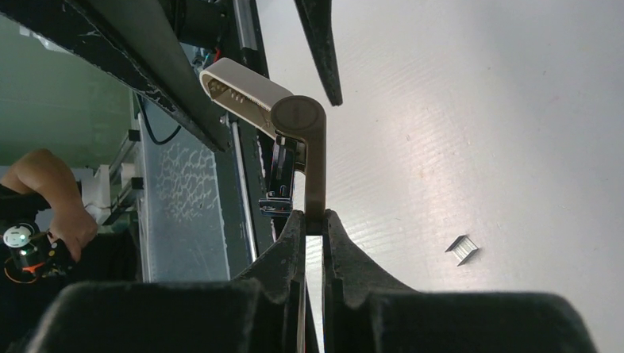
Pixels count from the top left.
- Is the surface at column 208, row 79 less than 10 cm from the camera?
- No.
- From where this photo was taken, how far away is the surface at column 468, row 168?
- 22.8 cm.
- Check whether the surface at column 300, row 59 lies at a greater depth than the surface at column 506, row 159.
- Yes.
